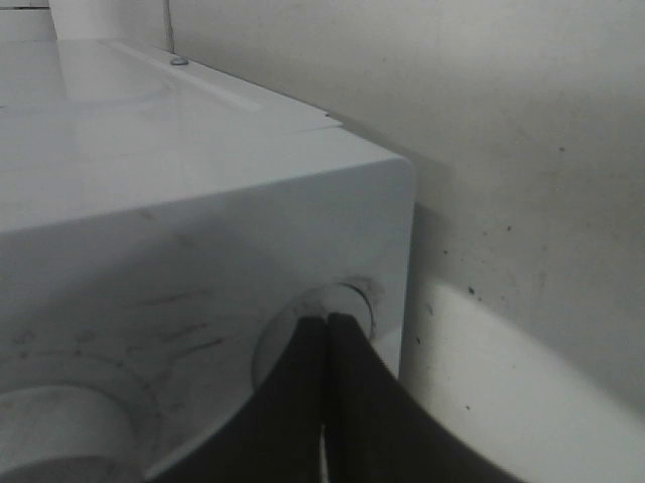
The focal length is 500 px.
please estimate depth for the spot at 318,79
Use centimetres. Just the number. 18.6
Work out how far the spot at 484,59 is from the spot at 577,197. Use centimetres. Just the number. 3.9
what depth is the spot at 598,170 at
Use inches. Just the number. 4.1
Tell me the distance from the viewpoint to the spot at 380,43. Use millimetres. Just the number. 153
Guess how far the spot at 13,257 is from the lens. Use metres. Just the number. 0.080
